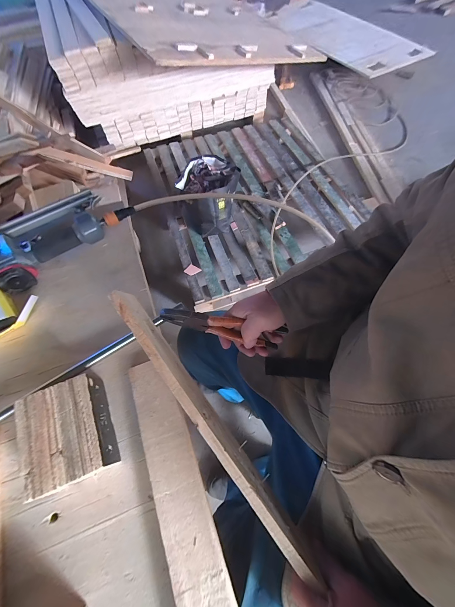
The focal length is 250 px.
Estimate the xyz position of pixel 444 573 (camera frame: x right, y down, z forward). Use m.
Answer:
(0.164, 0.204, 0.189)

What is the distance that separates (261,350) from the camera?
41.9cm

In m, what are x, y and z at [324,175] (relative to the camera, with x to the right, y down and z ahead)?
(0.518, -0.681, 1.334)

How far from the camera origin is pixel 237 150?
4.786 feet

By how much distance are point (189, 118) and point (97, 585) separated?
5.986 feet

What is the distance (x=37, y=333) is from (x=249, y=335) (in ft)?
1.200

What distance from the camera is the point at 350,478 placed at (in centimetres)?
22.0

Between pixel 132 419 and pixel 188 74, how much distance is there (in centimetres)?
158.6

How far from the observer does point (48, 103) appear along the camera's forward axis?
1.498m

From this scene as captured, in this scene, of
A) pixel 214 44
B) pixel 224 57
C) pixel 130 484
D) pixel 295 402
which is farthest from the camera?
pixel 214 44

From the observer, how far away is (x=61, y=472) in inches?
11.40

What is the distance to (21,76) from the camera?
4.745ft

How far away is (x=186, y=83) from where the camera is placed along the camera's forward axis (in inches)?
50.96

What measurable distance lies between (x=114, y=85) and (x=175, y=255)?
33.80 inches

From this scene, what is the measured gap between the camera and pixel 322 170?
1.339m

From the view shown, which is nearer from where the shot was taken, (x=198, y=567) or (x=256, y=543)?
(x=198, y=567)

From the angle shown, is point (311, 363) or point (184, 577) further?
point (311, 363)

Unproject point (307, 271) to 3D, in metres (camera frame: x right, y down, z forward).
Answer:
(0.114, -0.046, 0.358)

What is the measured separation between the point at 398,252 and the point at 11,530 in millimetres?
606

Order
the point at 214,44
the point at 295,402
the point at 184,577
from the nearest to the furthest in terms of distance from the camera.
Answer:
the point at 184,577, the point at 295,402, the point at 214,44

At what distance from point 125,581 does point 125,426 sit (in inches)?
6.50

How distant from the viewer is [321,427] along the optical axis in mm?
349

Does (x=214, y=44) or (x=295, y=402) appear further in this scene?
(x=214, y=44)
